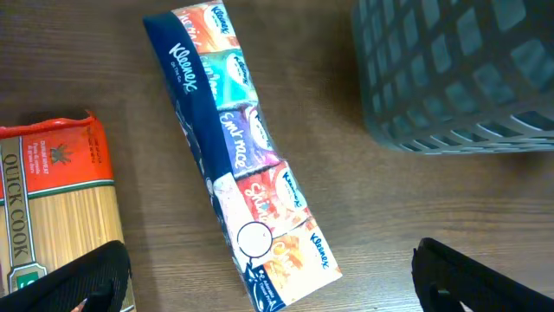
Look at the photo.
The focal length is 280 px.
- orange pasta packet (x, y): column 52, row 208
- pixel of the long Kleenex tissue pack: column 234, row 147
